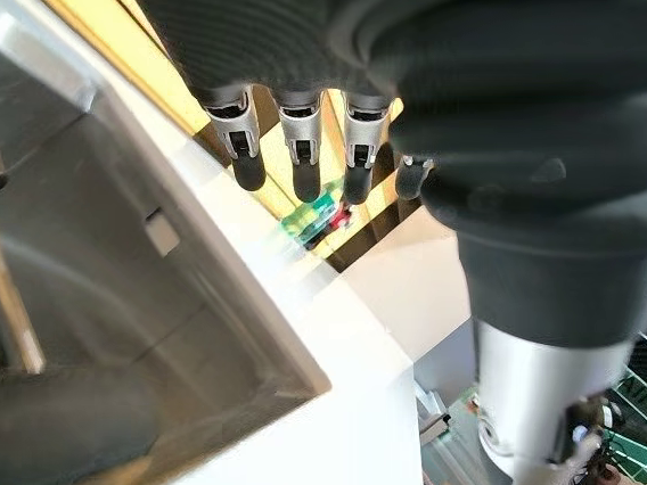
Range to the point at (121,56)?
54.5 centimetres.
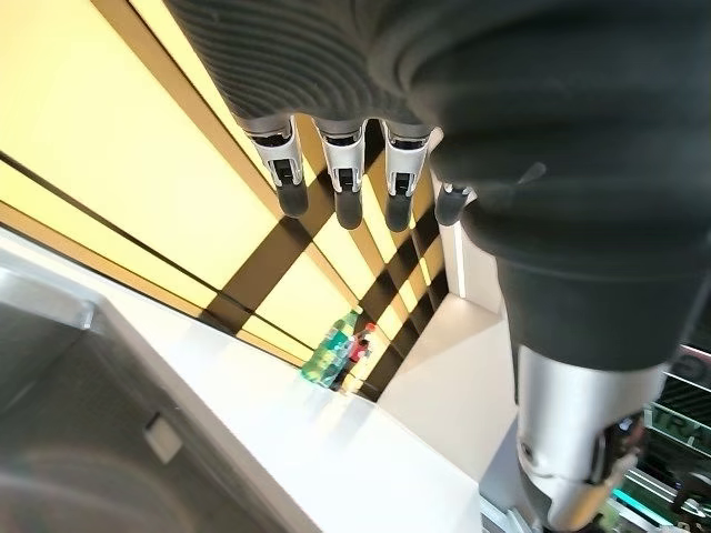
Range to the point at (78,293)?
38.1 centimetres.
